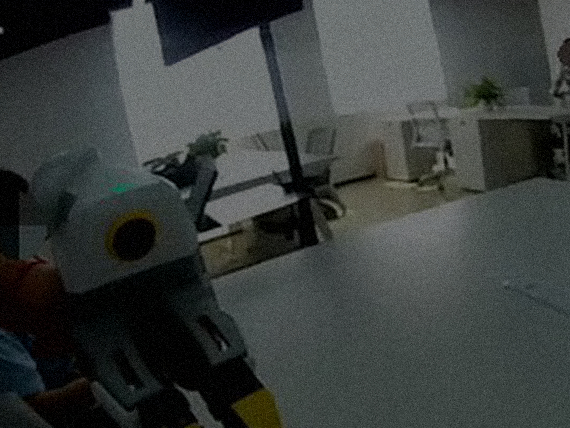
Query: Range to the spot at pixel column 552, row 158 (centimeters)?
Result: 397.7 cm
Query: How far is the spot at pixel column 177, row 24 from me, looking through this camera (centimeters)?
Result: 118.9 cm
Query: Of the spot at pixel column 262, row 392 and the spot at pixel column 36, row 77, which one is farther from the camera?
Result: the spot at pixel column 36, row 77
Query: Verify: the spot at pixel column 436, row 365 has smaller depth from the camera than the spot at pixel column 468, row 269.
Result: yep
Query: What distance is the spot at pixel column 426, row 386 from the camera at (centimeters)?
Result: 43.8 cm
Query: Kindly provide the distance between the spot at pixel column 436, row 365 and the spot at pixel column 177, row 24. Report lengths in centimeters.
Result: 112.5 cm
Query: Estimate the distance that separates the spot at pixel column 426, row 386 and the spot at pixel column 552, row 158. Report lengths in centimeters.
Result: 441.9 cm
